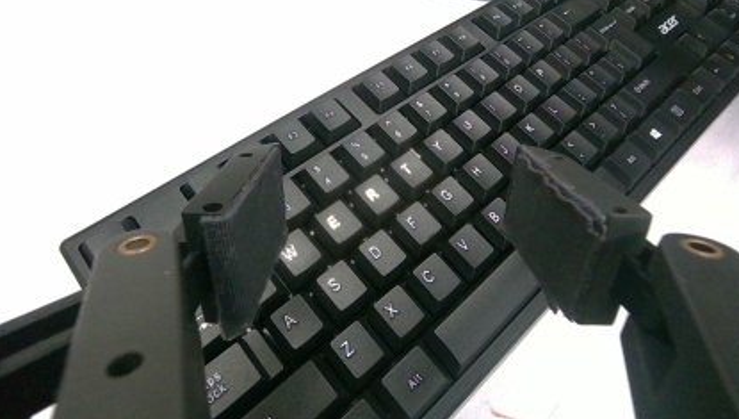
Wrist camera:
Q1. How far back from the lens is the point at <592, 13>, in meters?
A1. Roughly 0.219 m from the viewpoint.

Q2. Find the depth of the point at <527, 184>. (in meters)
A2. Roughly 0.099 m from the viewpoint.

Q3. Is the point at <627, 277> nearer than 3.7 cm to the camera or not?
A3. No

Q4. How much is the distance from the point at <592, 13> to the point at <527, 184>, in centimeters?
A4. Roughly 18.2 cm in a straight line.

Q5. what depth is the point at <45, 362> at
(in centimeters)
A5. 6.1 cm or so.

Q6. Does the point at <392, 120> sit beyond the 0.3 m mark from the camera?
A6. No

